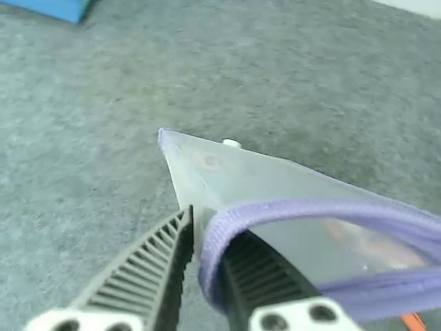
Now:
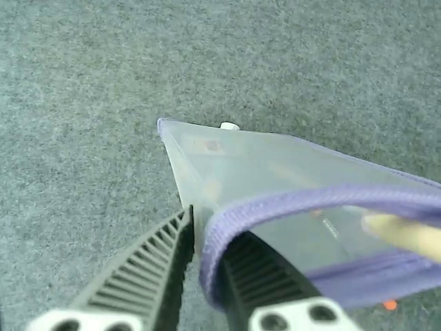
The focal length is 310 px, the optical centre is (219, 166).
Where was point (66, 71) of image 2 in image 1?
[106, 96]
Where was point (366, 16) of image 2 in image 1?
[385, 49]
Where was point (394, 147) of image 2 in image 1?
[416, 175]
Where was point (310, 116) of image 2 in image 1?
[332, 143]
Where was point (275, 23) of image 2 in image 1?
[299, 56]
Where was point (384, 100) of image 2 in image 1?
[404, 129]
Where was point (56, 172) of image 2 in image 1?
[91, 189]
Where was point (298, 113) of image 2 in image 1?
[319, 140]
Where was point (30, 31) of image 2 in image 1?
[75, 59]
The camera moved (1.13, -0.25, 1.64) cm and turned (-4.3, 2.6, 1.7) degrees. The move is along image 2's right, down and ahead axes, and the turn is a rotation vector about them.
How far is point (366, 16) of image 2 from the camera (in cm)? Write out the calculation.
Same point in image 1: (385, 49)
Lens distortion: small
Corrected for the turn = (385, 49) rotated by (4.3, -2.6, -1.7) degrees = (368, 20)
Parallax in y = 20 − 16 = 4 px, too small to triangulate
Depth ≈ 38.1 cm
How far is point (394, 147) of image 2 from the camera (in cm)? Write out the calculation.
Same point in image 1: (416, 175)
Lens distortion: small
Corrected for the turn = (416, 175) rotated by (4.3, -2.6, -1.7) degrees = (397, 146)
Parallax in x = 397 − 394 = 3 px, too small to triangulate
Depth ≈ 35.0 cm
